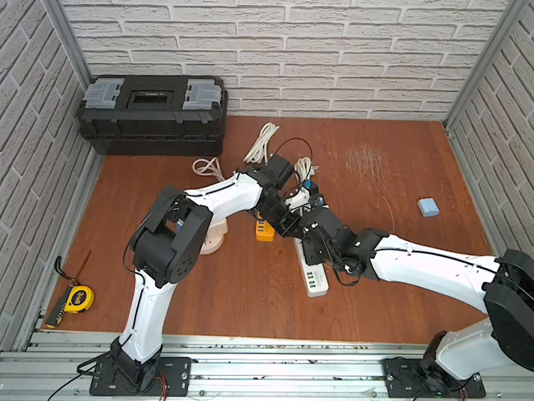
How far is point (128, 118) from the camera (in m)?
1.008
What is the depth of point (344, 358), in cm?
79.1
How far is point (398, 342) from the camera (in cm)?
81.0
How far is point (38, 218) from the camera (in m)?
0.903
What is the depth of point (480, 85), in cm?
110.5
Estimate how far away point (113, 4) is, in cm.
95.7
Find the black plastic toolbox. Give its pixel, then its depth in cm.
(117, 115), 100.5 cm
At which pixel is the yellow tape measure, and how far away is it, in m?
(76, 299), 0.835 m
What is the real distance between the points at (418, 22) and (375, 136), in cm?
37.1
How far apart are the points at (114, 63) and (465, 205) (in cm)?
111.7
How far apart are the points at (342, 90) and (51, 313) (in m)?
1.005
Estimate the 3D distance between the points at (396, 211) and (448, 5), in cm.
57.1
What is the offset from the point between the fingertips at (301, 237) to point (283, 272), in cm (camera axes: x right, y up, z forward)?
-4.8, -8.1, -2.2
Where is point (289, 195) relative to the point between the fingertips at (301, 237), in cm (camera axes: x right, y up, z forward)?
-3.8, 11.5, -6.8
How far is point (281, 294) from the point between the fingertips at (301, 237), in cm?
14.6
